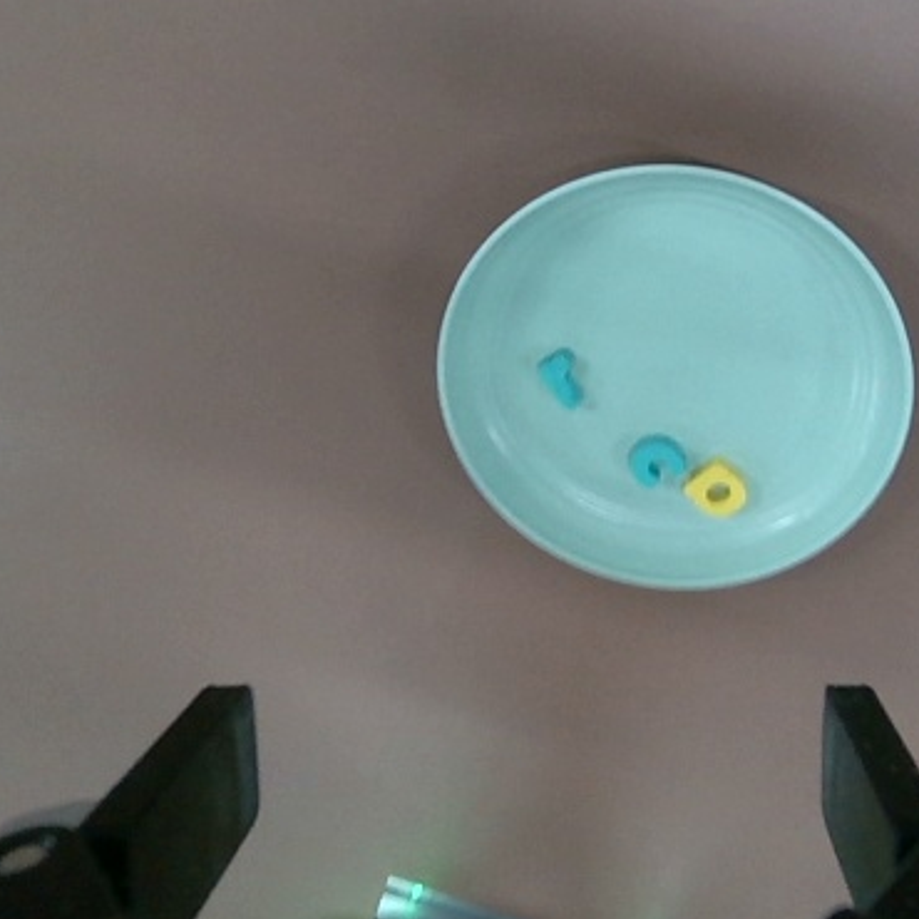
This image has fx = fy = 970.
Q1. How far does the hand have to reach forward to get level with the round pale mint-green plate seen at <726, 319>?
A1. About 25 cm.

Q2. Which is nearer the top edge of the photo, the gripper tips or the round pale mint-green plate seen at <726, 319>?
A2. The round pale mint-green plate seen at <726, 319>.

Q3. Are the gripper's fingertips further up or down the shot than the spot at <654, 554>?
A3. Down.

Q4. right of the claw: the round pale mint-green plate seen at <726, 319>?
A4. yes

